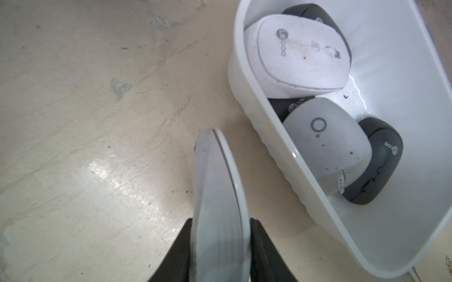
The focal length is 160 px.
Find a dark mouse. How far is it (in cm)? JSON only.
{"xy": [381, 166], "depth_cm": 17.6}
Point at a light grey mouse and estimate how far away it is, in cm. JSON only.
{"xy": [328, 136], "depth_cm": 12.3}
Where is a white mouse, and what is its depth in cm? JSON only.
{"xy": [296, 53], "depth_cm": 11.6}
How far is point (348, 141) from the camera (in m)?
0.123
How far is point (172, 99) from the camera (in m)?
0.154
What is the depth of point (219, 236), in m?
0.073
